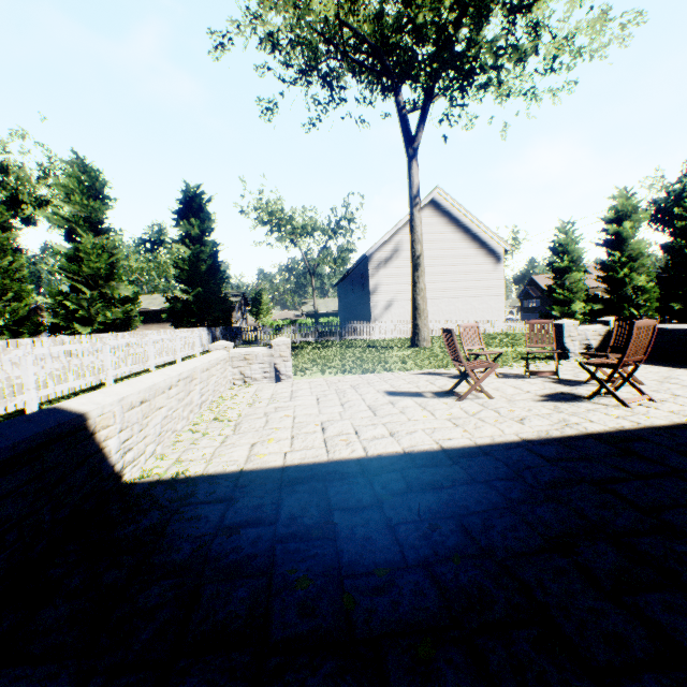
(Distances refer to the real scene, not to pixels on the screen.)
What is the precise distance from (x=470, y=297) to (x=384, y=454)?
24.1 m

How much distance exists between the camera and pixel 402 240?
2445 centimetres

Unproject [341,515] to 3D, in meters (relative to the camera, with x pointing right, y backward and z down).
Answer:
(-0.01, -2.38, 1.19)

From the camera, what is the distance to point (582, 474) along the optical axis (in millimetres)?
2760

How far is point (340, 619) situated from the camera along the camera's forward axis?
5.09ft

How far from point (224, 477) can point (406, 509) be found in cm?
166

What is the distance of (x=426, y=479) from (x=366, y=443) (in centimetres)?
99

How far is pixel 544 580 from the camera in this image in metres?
1.71

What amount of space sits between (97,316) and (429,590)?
27.9 metres

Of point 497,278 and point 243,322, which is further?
point 243,322

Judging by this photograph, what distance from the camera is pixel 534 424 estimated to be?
13.2 feet

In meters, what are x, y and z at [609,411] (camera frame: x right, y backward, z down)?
(3.37, -4.36, 0.87)

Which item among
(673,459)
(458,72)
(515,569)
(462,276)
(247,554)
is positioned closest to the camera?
(515,569)

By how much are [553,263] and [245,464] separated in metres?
36.7

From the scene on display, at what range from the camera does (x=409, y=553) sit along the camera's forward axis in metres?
1.96

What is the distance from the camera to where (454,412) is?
15.4 ft

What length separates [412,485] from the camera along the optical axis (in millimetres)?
2744

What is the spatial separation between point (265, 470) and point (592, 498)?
8.49 feet

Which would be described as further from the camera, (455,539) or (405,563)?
(455,539)

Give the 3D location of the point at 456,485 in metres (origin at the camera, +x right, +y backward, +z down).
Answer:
(0.89, -2.70, 1.12)

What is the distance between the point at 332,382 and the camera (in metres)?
7.55

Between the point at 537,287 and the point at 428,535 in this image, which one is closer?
the point at 428,535

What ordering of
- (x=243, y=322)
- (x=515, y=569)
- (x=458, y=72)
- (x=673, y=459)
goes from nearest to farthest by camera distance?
1. (x=515, y=569)
2. (x=673, y=459)
3. (x=458, y=72)
4. (x=243, y=322)
